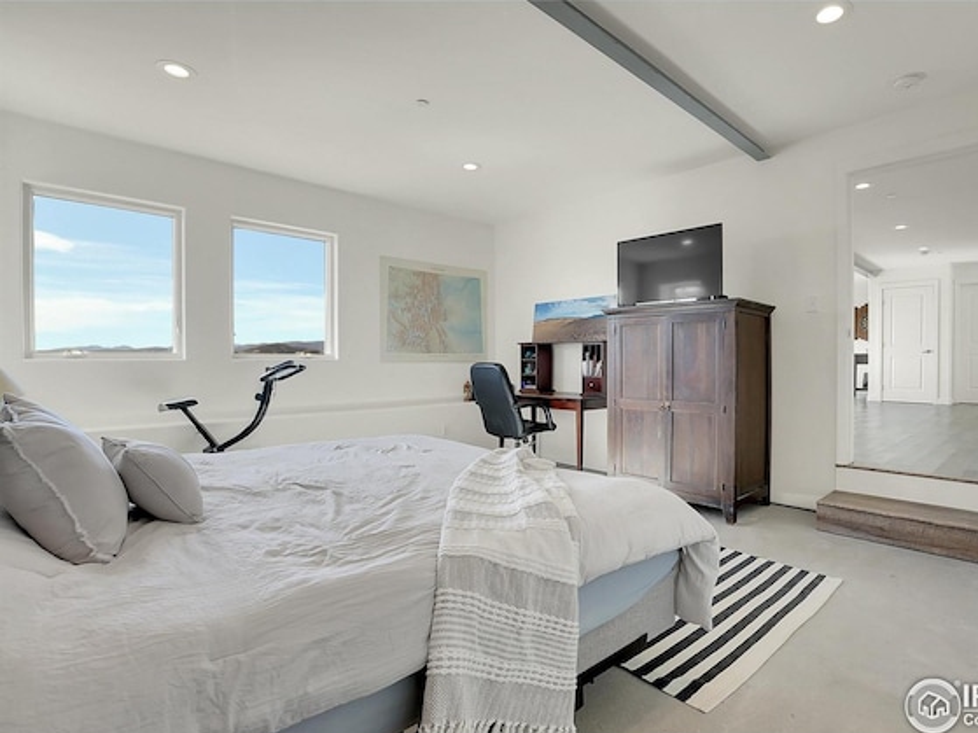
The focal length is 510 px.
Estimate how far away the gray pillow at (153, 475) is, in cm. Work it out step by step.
Opposite edges: (102, 438), (201, 520)
Actual span ≈ 35.0 cm
Apparent span = √((201 − 102)² + (520 − 438)²) = 129 px
Distance from the camera = focal length × actual span / apparent span = 510 × 35.0 / 129 = 138.4 cm
